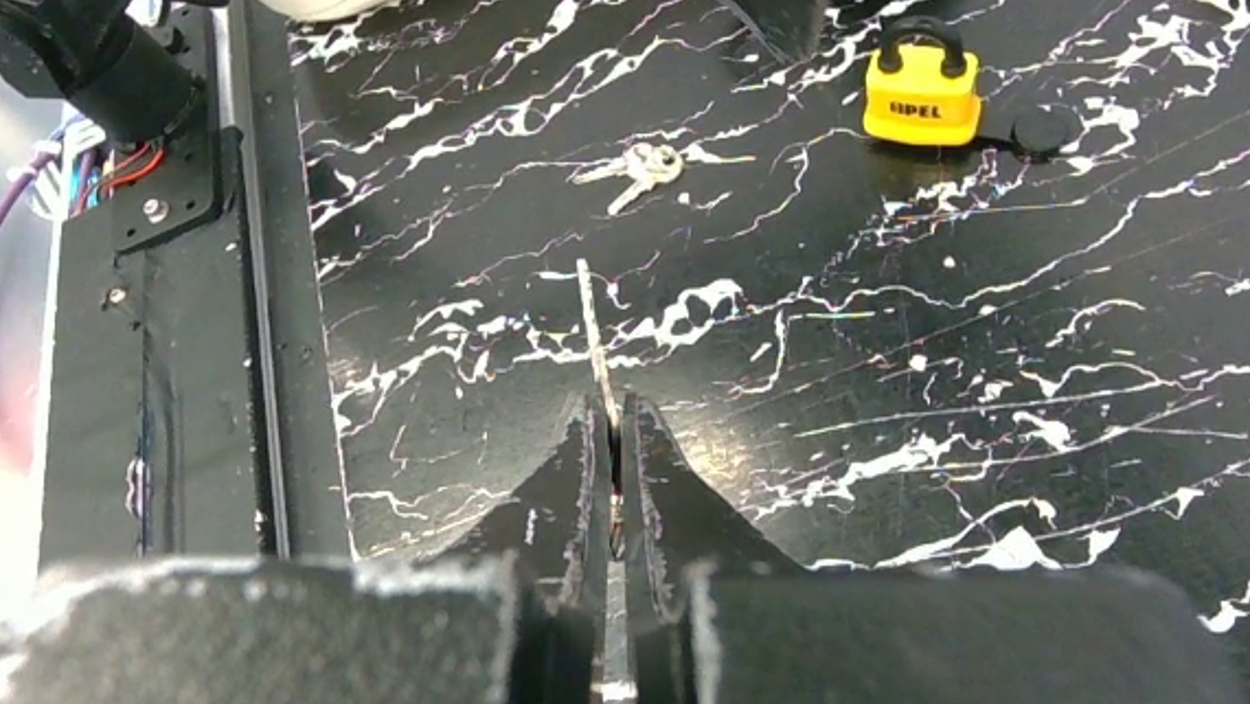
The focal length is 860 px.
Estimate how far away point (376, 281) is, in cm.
44.8
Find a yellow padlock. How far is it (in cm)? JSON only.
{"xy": [922, 104], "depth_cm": 37.1}
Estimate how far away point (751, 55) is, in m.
0.452
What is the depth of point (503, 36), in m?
0.510
